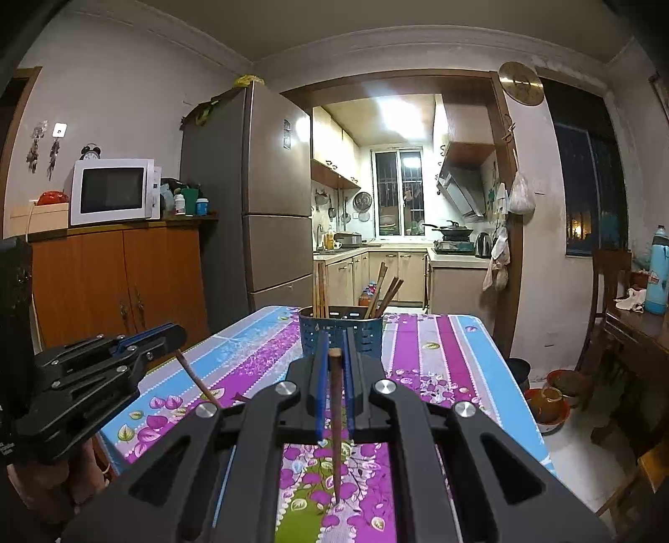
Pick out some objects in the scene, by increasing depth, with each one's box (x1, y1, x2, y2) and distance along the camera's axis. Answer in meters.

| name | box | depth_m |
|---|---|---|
| blue plastic basket | [299, 306, 383, 359] | 0.411 |
| gray refrigerator | [180, 82, 313, 332] | 1.006 |
| white plastic bag | [508, 150, 536, 215] | 1.144 |
| wooden cabinet | [429, 267, 496, 334] | 1.686 |
| black electric kettle | [474, 232, 491, 259] | 1.829 |
| wooden cabinet | [327, 259, 357, 306] | 2.307 |
| wooden cabinet | [312, 107, 359, 184] | 2.518 |
| wooden cabinet | [352, 253, 369, 305] | 2.987 |
| wooden cabinet | [396, 252, 426, 302] | 3.164 |
| wooden cabinet | [369, 251, 398, 297] | 3.265 |

